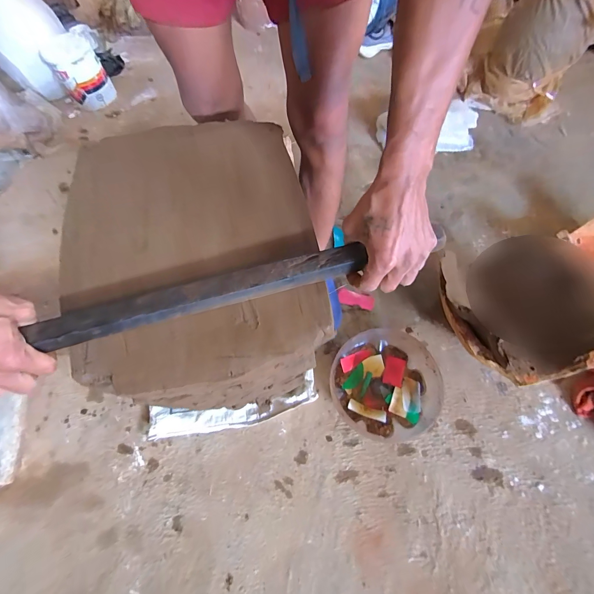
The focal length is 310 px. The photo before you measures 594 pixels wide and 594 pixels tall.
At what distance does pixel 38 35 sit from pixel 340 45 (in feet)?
4.59

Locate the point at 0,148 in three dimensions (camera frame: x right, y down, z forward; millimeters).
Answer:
(-1060, -530, 1104)

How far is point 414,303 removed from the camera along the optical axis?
0.87 meters

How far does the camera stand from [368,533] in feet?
2.17

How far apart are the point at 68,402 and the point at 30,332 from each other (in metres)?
0.63

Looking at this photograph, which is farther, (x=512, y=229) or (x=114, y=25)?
(x=114, y=25)

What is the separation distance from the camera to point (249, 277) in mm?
362

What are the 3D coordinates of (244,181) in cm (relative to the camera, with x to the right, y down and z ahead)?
(-7.7, -16.9, 45.2)

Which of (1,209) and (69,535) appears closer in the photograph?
(69,535)

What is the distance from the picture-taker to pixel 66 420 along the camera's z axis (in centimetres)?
81.1

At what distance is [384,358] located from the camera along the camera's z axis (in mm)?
797

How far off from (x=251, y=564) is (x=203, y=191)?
74.9 cm

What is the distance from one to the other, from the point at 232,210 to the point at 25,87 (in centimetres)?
151.9

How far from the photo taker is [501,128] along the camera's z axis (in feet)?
3.87

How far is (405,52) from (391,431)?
708mm

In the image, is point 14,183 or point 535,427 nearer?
point 535,427

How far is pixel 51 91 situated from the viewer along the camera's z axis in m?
1.30

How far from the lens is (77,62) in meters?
1.18

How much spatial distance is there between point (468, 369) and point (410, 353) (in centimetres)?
16.6

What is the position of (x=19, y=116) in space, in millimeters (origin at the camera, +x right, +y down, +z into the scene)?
(-1063, -692, 1182)

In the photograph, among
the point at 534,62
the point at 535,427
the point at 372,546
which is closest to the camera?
the point at 372,546

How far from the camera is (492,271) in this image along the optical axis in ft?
2.76

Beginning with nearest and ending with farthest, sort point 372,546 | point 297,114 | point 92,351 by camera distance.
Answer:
point 92,351 → point 297,114 → point 372,546
